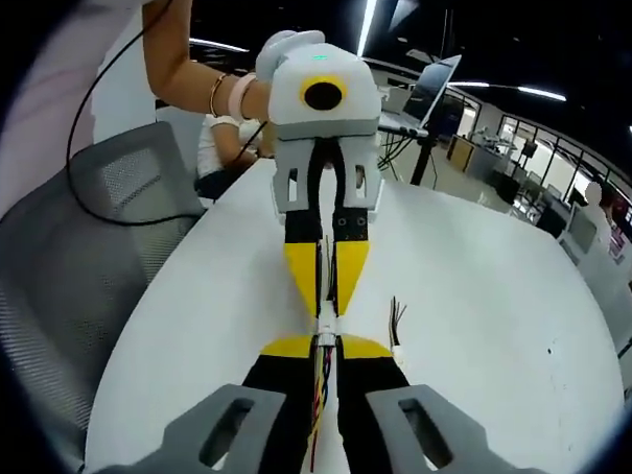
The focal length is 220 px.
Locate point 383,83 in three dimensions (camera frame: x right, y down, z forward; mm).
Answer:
(1864, -4323, 4839)

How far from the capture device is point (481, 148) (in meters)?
3.48

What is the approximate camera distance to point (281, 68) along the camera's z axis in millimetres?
102

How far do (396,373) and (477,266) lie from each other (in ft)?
1.16

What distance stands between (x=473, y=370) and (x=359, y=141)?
265mm

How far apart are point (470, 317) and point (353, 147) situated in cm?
25.9

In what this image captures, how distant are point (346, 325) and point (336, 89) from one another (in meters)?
0.21

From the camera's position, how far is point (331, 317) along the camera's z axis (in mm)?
132

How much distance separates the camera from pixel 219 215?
334 mm

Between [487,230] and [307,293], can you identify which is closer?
[307,293]

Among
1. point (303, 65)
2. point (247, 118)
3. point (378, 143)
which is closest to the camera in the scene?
point (303, 65)

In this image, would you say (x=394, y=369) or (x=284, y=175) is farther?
(x=284, y=175)

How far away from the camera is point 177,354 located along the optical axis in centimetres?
15.5

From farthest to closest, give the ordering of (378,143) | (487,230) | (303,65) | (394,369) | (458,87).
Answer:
(458,87) → (487,230) → (378,143) → (303,65) → (394,369)

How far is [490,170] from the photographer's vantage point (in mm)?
3676

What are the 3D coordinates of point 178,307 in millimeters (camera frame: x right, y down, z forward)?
(-149, 76, 195)

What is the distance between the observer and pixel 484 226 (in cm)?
44.0

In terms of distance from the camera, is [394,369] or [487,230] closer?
[394,369]

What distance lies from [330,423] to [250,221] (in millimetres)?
288

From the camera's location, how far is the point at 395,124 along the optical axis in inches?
18.73

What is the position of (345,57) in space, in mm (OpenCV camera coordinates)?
(16, -105, 97)

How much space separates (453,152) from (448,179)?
1582 millimetres

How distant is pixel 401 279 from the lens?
0.27m
